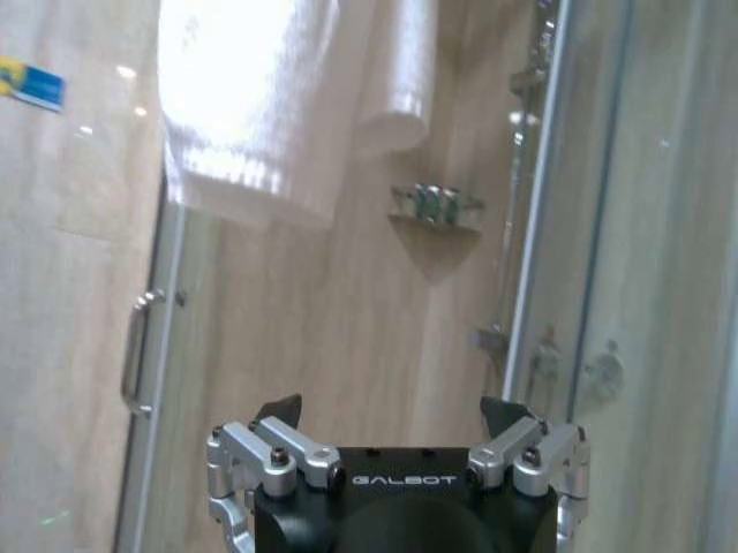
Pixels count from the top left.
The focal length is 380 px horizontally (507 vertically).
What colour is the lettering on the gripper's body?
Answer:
The lettering is white.
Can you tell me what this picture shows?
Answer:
A two-fingered robot gripper points toward a glass-doored shower with wood-look walls, a corner shelf and white towels hanging at the top.
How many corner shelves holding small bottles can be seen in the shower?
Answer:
There is one corner shelf holding small bottles.
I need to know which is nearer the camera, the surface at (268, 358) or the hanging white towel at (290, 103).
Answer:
The hanging white towel at (290, 103)
